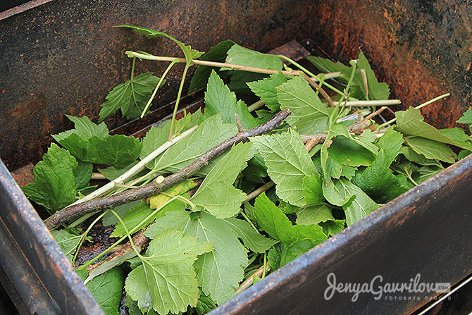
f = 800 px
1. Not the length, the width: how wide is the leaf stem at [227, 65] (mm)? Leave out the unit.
4
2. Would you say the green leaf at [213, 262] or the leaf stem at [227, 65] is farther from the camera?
leaf stem
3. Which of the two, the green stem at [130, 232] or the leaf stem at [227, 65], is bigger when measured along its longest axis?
leaf stem
